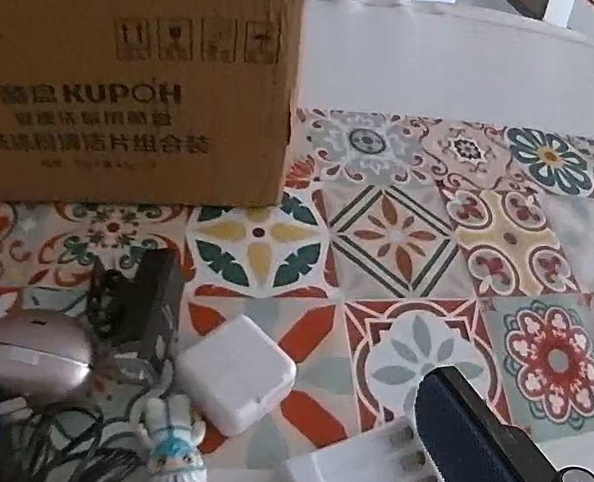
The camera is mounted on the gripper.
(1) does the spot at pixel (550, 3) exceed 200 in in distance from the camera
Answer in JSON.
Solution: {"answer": false}
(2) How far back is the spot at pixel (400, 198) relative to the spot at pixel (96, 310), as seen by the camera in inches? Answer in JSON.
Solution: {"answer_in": 4.1}
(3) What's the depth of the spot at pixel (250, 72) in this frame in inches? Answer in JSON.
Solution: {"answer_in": 9.8}
